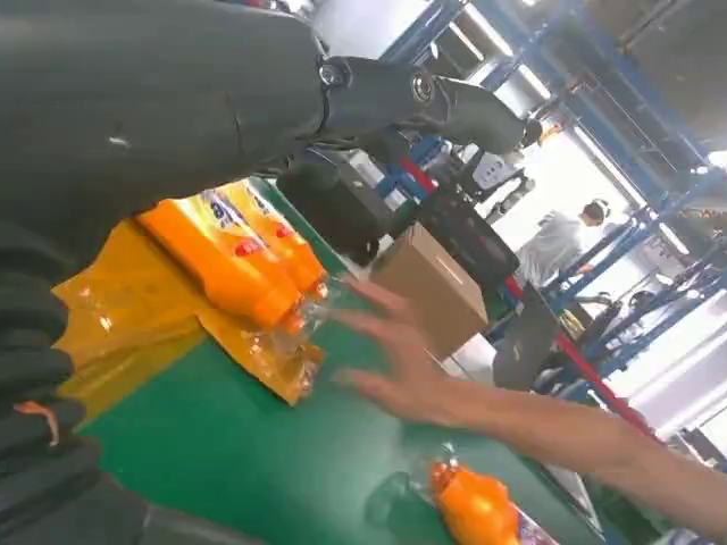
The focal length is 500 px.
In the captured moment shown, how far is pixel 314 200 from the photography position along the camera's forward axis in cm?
98.7

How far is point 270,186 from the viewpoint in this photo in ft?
3.04

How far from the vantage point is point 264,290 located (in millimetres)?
469

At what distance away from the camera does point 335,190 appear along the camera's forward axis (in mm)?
978

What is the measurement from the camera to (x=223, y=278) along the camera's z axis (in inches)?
18.36

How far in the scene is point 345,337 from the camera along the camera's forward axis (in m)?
0.72

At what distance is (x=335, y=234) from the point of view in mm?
999

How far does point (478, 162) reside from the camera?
3.83 m
